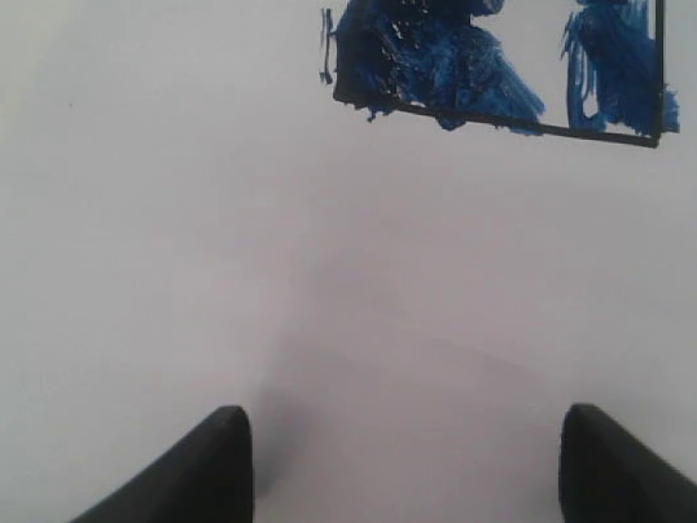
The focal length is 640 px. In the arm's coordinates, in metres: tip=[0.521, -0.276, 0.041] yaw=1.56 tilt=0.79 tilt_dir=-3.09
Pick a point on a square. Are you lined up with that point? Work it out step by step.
Square: at (498, 66)
Spot straight below the gripper: (408, 460)
Offset right in the image ≈ 0.023 m
Offset up in the image ≈ 0.097 m
Image right, in the arm's axes = (cos(yaw), sin(yaw)) = (cos(1.56), sin(1.56)) = (0.011, 1.000)
Image up, in the arm's axes = (-sin(yaw), cos(yaw)) = (-1.000, 0.011)
Move = offset right × image right + offset up × image up = 0.023 × (0.011, 1.000) + 0.097 × (-1.000, 0.011) = (-0.097, 0.024) m
Goal = tip + move = (0.521, -0.276) + (-0.097, 0.024) = (0.424, -0.252) m
Length of the move = √((-0.097)² + 0.024²) = 0.100 m
Lined up (within 0.02 m)? 0.100 ≥ 0.02, so no
